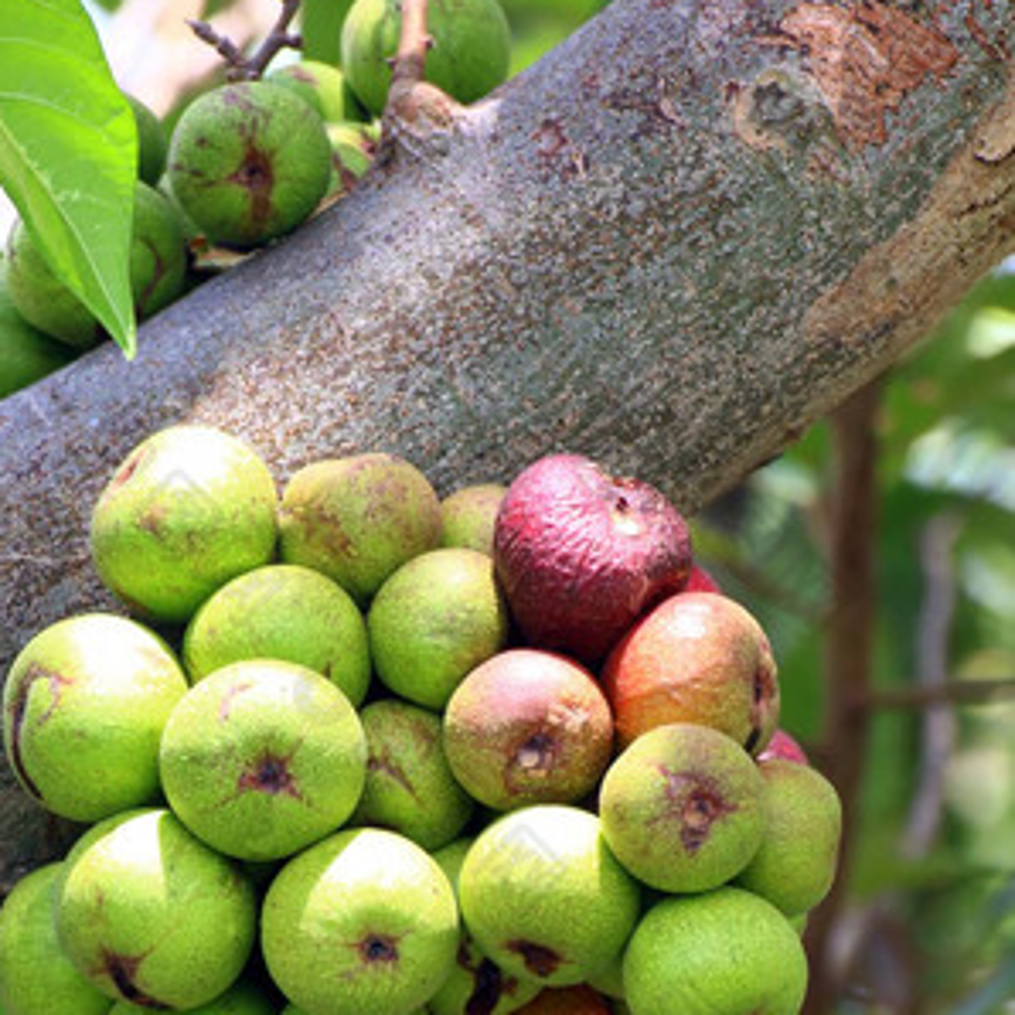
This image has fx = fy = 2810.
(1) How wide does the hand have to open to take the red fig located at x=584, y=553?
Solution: 1.3 inches
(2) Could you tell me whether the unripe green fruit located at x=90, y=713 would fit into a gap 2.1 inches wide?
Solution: Yes
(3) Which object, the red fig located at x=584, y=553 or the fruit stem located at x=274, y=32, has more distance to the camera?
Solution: The fruit stem
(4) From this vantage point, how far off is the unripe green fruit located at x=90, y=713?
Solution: 18.7 inches
